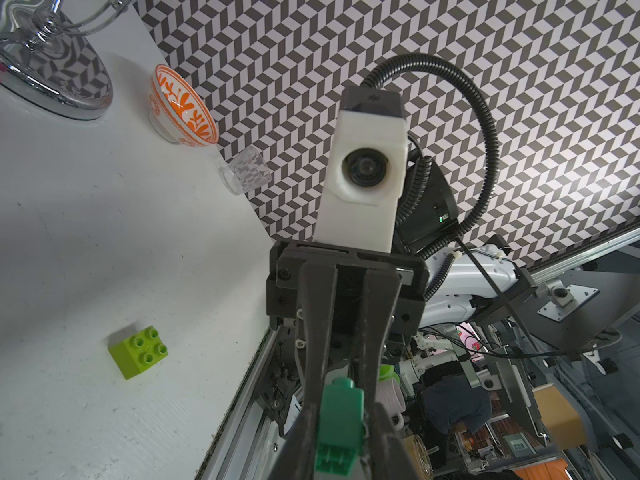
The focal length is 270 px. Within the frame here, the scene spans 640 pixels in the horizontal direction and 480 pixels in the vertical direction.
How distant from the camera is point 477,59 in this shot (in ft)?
1.819

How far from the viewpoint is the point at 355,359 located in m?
0.121

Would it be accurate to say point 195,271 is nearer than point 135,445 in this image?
No

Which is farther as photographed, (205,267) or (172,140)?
(172,140)

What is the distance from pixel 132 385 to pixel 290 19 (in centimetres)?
66.1

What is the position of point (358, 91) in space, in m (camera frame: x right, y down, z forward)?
(0.019, -0.065, 0.130)

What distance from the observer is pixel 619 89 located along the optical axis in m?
0.536

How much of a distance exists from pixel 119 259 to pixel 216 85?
496 mm

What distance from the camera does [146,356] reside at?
242mm

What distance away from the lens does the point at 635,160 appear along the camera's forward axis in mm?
569

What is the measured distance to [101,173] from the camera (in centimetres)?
32.1

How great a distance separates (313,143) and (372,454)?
64.7cm

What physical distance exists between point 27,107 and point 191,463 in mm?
361

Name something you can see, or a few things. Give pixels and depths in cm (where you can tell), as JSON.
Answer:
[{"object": "green brick", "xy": [339, 420]}, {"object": "lime brick", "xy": [138, 350], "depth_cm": 24.3}]

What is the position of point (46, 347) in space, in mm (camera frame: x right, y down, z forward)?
(-206, 76, 206)

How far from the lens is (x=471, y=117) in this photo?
58.0cm

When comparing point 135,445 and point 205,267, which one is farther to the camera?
point 205,267

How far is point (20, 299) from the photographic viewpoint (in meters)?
0.206
